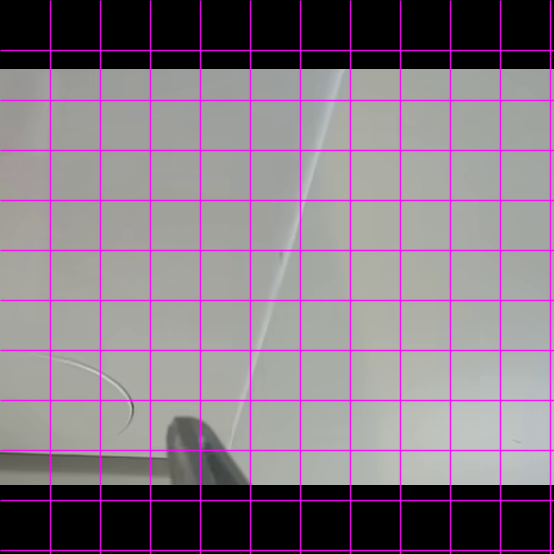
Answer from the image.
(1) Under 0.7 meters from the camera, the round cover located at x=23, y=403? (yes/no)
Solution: Yes.
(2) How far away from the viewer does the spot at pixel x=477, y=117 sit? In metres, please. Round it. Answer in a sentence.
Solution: The distance between the camera and the spot at pixel x=477, y=117 comes out to 0.65 meters.
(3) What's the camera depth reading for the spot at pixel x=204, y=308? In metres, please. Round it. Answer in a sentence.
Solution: Along the camera's viewing axis, the spot at pixel x=204, y=308 is 0.27 meters out.
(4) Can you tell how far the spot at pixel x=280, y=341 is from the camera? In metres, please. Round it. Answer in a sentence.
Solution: Seen from the camera, the spot at pixel x=280, y=341 lies at a depth of 0.46 meters.
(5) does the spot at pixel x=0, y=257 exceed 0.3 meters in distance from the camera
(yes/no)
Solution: No.
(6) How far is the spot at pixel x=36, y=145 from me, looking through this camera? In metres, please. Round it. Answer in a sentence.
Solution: In camera coordinates, the spot at pixel x=36, y=145 has a depth of 0.20 meters.
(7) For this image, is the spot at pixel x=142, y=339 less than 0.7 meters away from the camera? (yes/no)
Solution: Yes.
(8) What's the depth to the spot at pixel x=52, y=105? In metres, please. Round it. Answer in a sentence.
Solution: The estimated depth of the spot at pixel x=52, y=105 from the camera is 0.19 meters.
